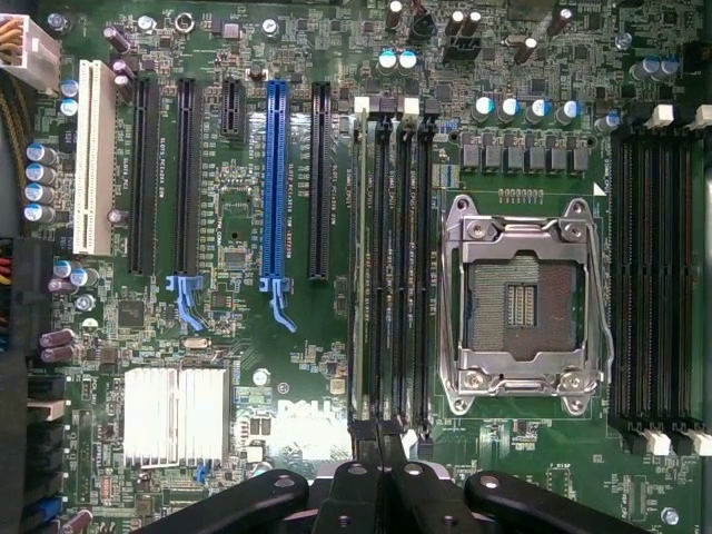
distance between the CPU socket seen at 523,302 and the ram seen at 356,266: 8 centimetres
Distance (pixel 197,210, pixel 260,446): 11 centimetres
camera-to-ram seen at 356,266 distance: 20 centimetres
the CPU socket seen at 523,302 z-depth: 21 centimetres
